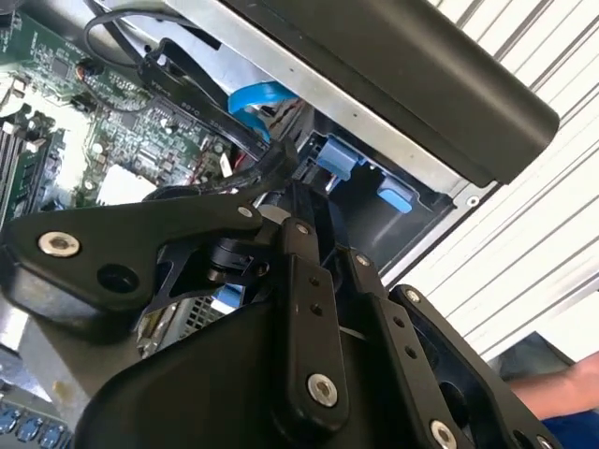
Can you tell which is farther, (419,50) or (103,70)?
(103,70)

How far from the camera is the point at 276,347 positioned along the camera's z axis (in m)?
0.076

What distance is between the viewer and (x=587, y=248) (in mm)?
349

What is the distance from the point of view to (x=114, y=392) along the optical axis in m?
0.057

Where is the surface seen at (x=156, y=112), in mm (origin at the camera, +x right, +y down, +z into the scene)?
(-113, -88, 295)

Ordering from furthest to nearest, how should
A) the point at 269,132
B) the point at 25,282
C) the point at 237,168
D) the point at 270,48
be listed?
the point at 237,168 > the point at 269,132 > the point at 270,48 > the point at 25,282

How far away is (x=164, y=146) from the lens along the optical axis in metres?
0.310

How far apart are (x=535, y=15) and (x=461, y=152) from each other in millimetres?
196

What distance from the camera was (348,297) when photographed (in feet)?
0.373

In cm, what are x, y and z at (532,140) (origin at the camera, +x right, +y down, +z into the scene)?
(8.8, -3.1, 13.9)

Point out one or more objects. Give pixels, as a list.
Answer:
- blue sleeve (571, 417)

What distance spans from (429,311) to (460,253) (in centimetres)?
27.9

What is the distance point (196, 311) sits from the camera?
270 millimetres

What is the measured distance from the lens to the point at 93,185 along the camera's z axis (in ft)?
1.092

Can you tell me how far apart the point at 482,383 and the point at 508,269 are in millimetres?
326

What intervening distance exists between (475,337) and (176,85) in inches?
17.00

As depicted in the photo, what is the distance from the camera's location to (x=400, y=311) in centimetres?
9.9

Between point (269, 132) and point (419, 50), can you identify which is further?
point (269, 132)
